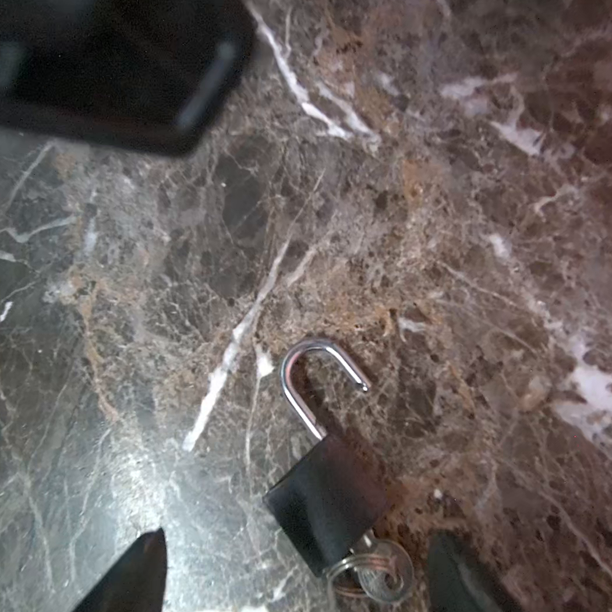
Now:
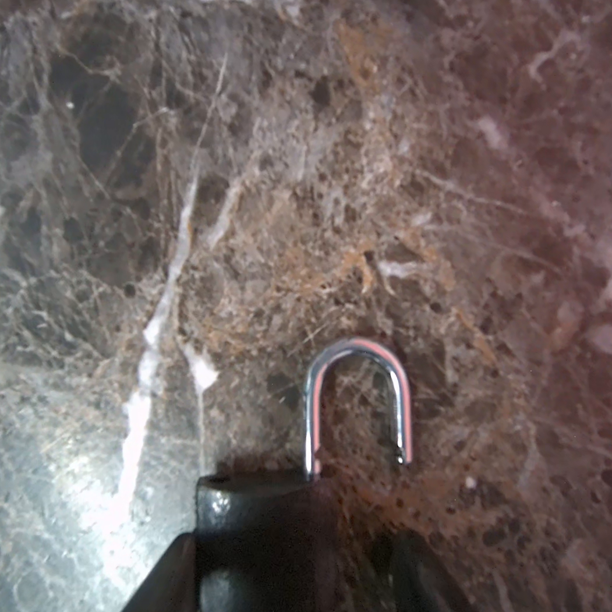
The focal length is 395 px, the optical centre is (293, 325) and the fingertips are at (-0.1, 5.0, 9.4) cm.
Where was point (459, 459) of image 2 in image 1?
[432, 473]
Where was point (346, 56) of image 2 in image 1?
[403, 180]
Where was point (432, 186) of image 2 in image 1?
[448, 274]
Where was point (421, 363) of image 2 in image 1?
[416, 394]
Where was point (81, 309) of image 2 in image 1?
[199, 307]
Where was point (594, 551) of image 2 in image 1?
[531, 580]
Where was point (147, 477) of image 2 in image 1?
[211, 425]
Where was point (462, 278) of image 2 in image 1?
[458, 341]
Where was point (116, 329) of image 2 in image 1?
[216, 325]
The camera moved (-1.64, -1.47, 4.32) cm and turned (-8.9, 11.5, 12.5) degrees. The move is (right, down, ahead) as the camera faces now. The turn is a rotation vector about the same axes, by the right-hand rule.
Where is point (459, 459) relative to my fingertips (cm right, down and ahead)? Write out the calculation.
Match in image 1: (432, 473)
Lens distortion: small
Corrected for the turn = (432, 473) rotated by (8.9, -11.5, -12.5) degrees = (364, 379)
Shift in x = 364 - 459 = -95 px
Pixels from centre = 364 - 293 = 71 px
Depth = (focal length · move right - pixels from centre · move ahead) / shift = (395 · (-1.64) - 71 · 4.32) / (-95) = (-647.8 - 306.72) / (-95) = -954.52 / (-95) = 10.0 cm
Right of the camera ≈ 4.3 cm
Down from the camera ≈ 3.2 cm
From the fingertips = (right, down, depth) - fingertips = (4.3, 3.2, 10.0) - (-0.1, 5.0, 9.4) = (4.4, -1.8, 0.6) cm
If I closed now, would that point be between the fingertips? maybe
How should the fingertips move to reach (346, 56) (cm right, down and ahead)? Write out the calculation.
Match in image 1: (403, 180)
Lens distortion: small
Corrected for the turn = (403, 180) rotated by (8.9, -11.5, -12.5) degrees = (285, 98)
Shift in x = 285 - 346 = -61 px
Pixels from centre = 285 - 293 = -8 px
Depth = (focal length · move right - pixels from centre · move ahead) / shift = (395 · (-1.64) - (-8) · 4.32) / (-61) = (-647.8 - (-34.56)) / (-61) = -613.24 / (-61) = 10.1 cm
Right of the camera ≈ 1.4 cm
Down from the camera ≈ -6.5 cm
From the fingertips = (right, down, depth) - fingertips = (1.4, -6.5, 10.1) - (-0.1, 5.0, 9.4) = (1.5, -11.5, 0.7) cm
If I closed now, would that point be between the fingertips? no
